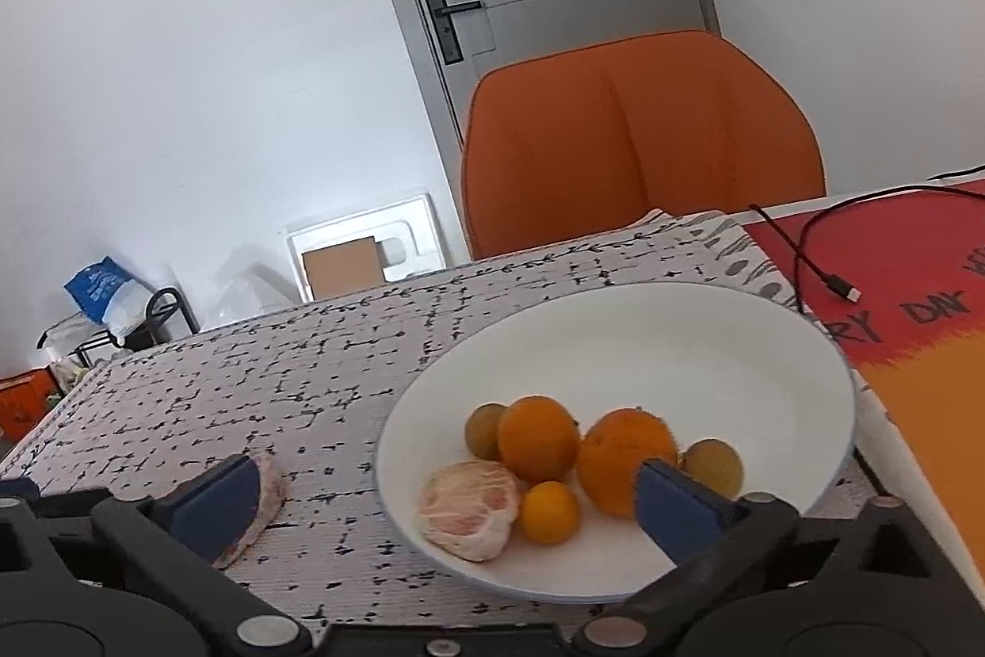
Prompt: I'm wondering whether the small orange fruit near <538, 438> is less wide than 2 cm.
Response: No.

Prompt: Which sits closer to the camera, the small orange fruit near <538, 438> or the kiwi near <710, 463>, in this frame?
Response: kiwi

